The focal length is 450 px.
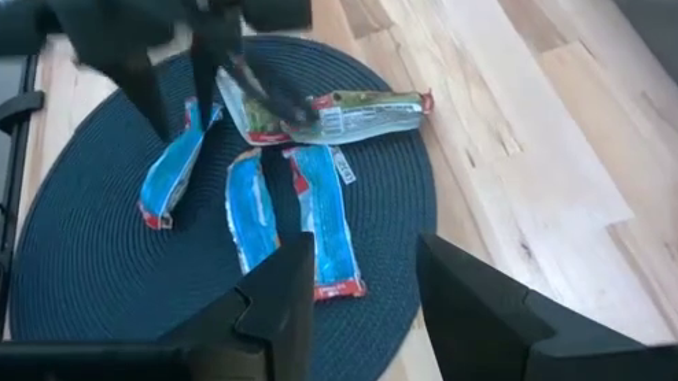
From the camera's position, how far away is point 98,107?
1.498 ft

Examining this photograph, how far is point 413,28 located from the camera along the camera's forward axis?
1.341 feet

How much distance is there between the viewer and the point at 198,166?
395 mm

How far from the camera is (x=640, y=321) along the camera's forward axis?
0.276 meters

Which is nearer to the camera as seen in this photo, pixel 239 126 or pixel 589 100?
pixel 589 100

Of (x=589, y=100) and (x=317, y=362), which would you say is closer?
(x=317, y=362)

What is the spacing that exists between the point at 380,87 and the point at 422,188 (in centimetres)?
10.3

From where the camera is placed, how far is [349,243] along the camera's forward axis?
12.71 inches

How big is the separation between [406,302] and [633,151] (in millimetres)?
193

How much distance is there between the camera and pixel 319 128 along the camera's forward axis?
359 millimetres

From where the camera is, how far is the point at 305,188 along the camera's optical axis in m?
0.345

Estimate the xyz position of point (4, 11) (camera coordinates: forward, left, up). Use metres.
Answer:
(0.236, 0.187, 0.100)

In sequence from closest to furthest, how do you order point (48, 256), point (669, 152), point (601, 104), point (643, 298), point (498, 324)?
point (498, 324), point (643, 298), point (669, 152), point (601, 104), point (48, 256)

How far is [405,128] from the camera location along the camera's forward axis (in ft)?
1.142

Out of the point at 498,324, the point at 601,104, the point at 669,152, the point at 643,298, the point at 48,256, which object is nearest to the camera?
the point at 498,324

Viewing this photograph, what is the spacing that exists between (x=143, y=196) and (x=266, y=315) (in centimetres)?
33.1

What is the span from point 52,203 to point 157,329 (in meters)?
0.181

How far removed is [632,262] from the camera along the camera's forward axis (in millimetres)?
290

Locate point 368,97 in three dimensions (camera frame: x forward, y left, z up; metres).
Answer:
(0.354, -0.023, 0.074)

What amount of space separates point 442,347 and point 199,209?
1.042ft

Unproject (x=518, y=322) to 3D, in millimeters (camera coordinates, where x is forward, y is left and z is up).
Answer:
(65, -25, -19)

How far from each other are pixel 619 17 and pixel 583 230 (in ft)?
0.631
